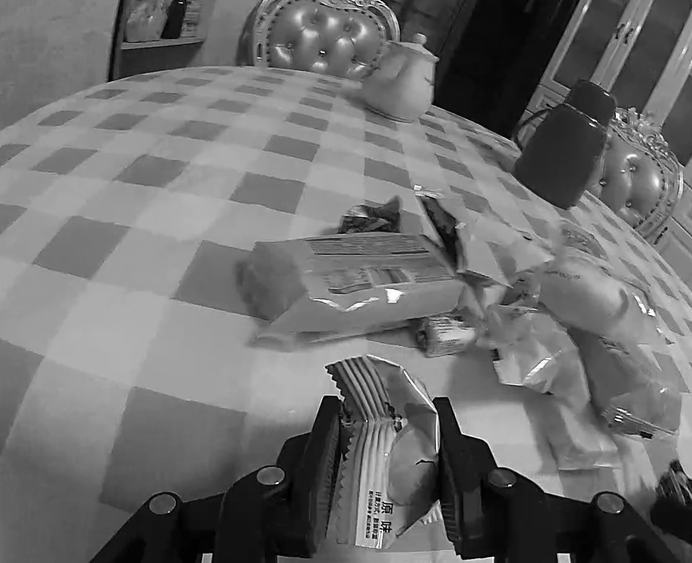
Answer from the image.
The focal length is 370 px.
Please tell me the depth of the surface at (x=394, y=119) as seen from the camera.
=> Approximately 591 mm
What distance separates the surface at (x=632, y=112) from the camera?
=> Approximately 884 mm
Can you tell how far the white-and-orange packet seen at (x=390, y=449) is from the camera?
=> Approximately 90 mm
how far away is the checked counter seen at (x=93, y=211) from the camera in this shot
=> Approximately 216 mm
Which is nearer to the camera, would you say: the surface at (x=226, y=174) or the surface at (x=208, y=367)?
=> The surface at (x=208, y=367)
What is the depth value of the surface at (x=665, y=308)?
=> Approximately 397 mm
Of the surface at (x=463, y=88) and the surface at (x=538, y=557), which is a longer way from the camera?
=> The surface at (x=463, y=88)
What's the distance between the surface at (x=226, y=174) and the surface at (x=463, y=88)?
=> Approximately 2186 mm
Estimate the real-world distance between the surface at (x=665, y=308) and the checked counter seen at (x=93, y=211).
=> Approximately 693 mm
